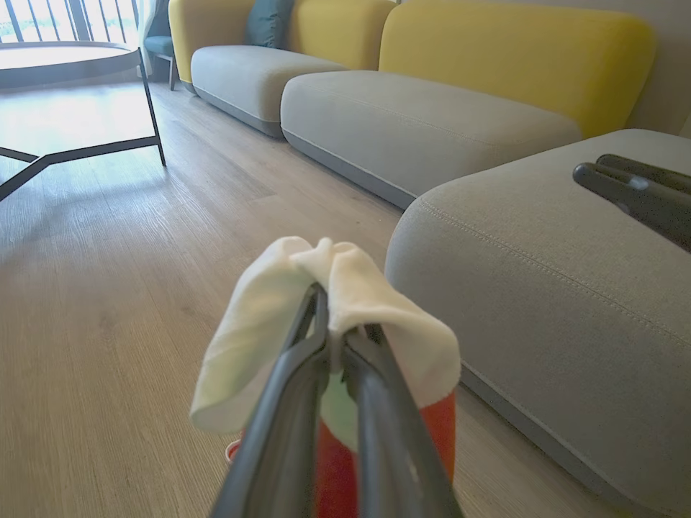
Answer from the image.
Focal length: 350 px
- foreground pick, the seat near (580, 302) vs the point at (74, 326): the seat near (580, 302)
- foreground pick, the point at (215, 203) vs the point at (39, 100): the point at (215, 203)
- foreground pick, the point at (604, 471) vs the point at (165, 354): the point at (604, 471)
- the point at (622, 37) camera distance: 39.1 inches
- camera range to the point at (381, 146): 46.3 inches
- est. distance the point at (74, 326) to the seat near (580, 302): 38.0 inches
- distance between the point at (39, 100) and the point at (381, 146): 94.8 inches
